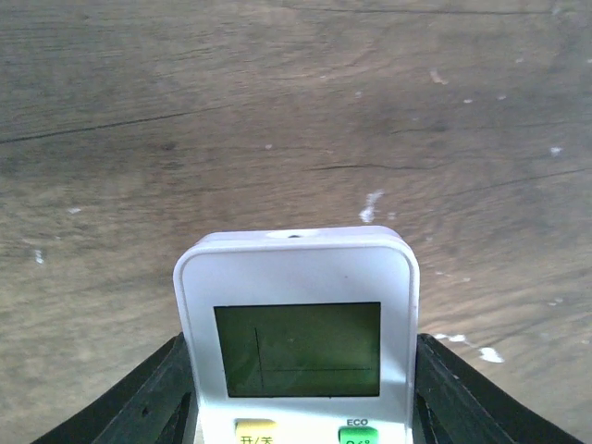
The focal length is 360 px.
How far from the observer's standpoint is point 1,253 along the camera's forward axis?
15.0 centimetres

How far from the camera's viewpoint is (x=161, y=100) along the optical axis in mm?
172

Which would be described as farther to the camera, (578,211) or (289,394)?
(578,211)

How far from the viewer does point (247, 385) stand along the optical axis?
8.6 centimetres

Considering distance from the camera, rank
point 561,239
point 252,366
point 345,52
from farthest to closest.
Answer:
point 561,239
point 345,52
point 252,366

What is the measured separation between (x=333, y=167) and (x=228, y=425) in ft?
0.486

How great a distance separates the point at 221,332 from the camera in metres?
0.083

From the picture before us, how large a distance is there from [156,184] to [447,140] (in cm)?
18.2

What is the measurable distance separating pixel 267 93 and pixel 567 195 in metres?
0.255

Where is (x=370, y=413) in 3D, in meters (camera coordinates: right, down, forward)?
(0.017, 0.046, 0.088)

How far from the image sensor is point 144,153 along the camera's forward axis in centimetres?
17.0

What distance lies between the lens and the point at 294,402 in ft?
0.286

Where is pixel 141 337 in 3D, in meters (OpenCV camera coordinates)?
(-0.075, 0.054, 0.172)

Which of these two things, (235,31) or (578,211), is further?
(578,211)

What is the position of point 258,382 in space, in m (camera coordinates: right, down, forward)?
(-0.010, 0.037, 0.086)

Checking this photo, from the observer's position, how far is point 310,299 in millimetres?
78

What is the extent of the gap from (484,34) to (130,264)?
0.879 feet

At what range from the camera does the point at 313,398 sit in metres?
0.087

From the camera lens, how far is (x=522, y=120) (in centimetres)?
26.5

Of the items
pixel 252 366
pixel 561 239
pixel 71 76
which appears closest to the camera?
pixel 252 366

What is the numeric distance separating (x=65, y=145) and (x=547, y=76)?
0.324m

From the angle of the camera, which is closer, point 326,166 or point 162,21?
point 162,21
